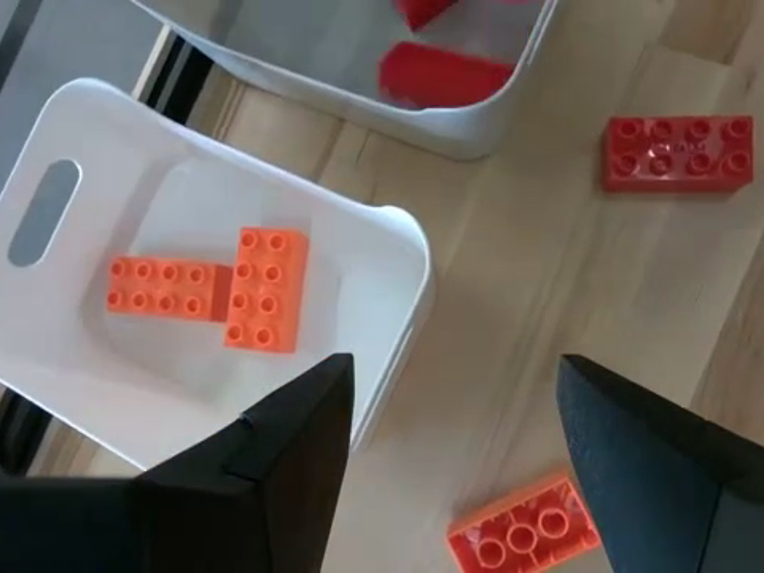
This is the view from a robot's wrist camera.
Estimate depth: the white bin located at <136, 376>.
approx. 0.288 meters
How far laterally do the gripper fingers have to travel to be aligned with the red block located at <670, 153>?
0.106 meters right
Tell me how to nudge the arm so it's aiming right at the orange-red block located at <532, 530>.
0.041 meters right; 0.125 meters down
